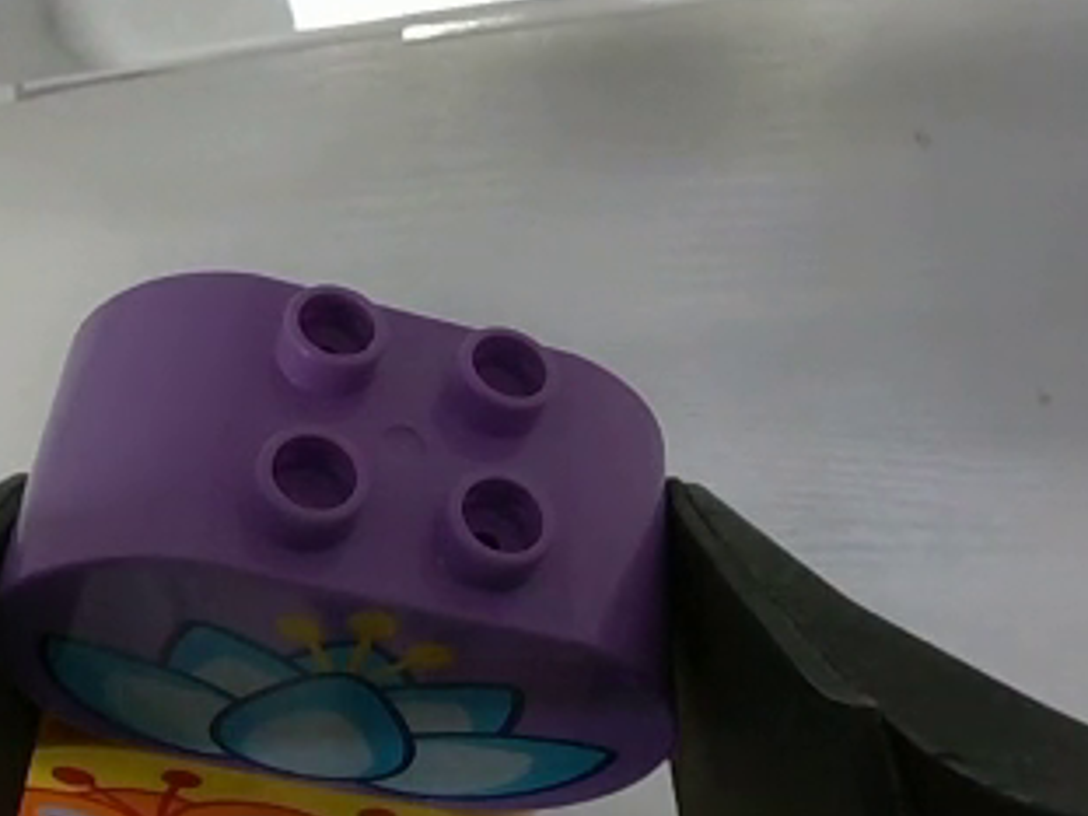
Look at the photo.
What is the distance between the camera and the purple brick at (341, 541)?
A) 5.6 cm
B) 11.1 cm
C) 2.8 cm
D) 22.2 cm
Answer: B) 11.1 cm
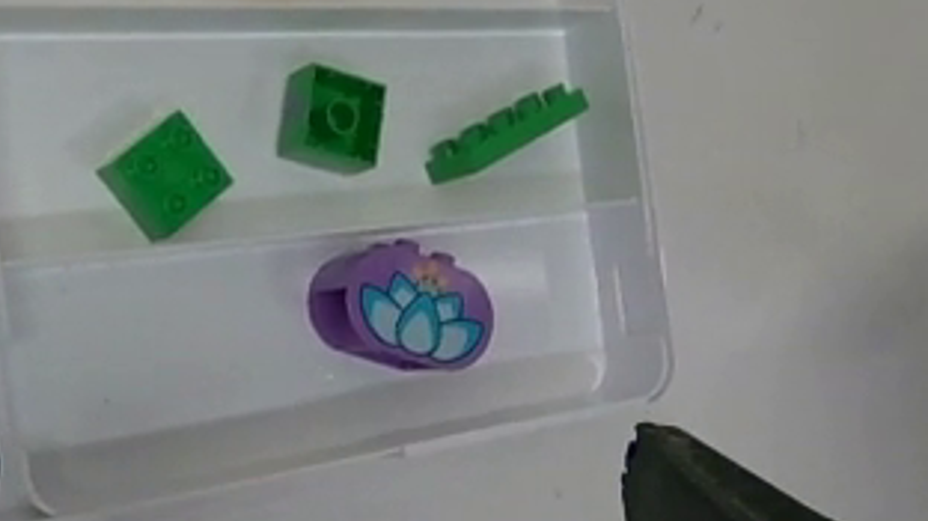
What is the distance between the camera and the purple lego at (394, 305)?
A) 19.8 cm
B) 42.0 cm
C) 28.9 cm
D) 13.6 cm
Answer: B) 42.0 cm
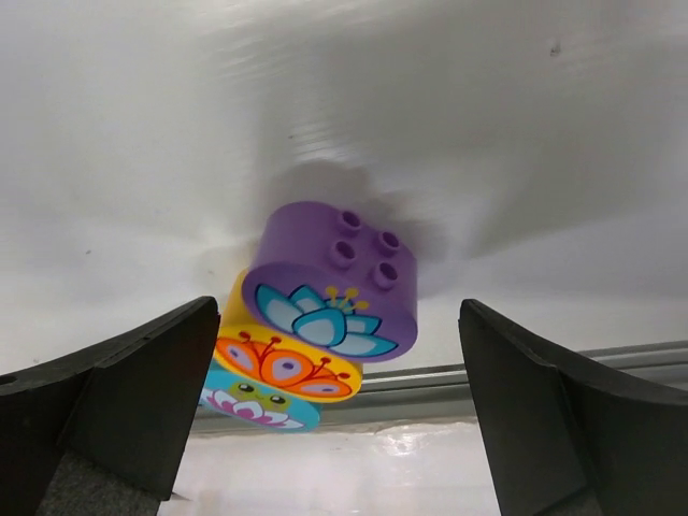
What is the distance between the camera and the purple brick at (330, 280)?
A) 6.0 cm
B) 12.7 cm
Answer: B) 12.7 cm
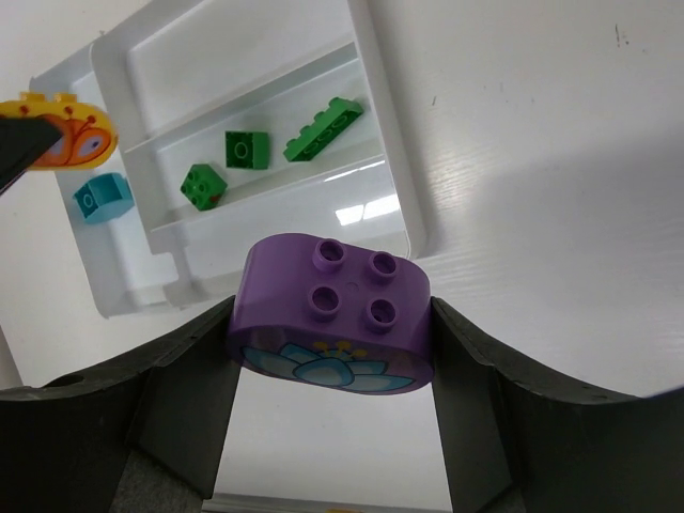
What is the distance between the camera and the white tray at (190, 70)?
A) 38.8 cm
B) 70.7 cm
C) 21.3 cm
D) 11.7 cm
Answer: A) 38.8 cm
